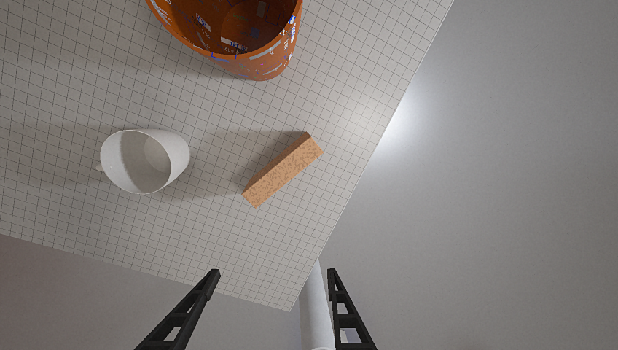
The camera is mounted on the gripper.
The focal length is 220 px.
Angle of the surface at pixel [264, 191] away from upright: 90°
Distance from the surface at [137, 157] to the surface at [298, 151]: 27.4 centimetres
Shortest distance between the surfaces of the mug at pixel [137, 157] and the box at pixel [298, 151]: 10.1 centimetres
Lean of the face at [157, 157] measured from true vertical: 90°
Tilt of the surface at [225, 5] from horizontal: 86°
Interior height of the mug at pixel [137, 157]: 7.9 centimetres
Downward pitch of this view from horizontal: 73°
